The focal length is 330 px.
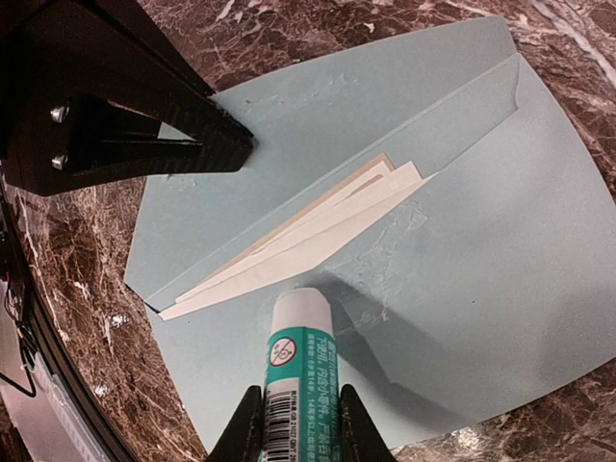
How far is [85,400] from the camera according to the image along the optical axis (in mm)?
232

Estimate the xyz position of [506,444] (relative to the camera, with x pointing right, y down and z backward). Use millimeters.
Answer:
(78, 80, -89)

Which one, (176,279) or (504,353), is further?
(176,279)

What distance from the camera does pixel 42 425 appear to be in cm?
31.9

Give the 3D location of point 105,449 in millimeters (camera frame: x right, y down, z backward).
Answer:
(-176, 198, -219)

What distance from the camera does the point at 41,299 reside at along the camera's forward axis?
0.273 metres

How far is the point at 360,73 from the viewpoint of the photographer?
0.093m

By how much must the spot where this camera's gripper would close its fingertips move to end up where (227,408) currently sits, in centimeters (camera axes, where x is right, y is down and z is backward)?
(-3.6, 3.7, -5.3)

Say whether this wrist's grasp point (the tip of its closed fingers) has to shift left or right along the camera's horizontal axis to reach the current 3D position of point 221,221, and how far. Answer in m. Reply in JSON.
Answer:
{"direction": "left", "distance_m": 0.032}

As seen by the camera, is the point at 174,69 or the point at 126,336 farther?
the point at 126,336

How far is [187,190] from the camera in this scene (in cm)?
12.7

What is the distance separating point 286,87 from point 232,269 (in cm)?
8.2

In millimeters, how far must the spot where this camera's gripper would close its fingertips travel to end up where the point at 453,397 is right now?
57

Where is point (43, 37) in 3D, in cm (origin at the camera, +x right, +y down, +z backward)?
(-5.9, -4.5, -5.1)

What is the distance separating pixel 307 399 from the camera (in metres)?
0.080

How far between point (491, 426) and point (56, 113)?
6.83 inches

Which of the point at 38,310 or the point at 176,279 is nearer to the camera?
the point at 176,279

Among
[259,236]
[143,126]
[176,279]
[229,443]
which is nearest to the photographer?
[229,443]

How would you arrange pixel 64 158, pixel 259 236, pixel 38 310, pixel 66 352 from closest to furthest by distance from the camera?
pixel 64 158 < pixel 259 236 < pixel 66 352 < pixel 38 310

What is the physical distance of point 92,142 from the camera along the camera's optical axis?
0.097 m

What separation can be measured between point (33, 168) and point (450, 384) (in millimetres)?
161

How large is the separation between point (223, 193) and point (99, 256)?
0.141 metres

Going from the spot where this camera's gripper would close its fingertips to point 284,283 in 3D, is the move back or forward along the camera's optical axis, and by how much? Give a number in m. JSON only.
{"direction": "forward", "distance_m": 0.038}

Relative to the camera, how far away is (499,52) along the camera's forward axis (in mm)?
90

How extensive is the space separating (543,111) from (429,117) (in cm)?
4.2

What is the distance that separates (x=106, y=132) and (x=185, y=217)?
50 millimetres

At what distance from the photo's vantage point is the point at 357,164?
0.117 metres
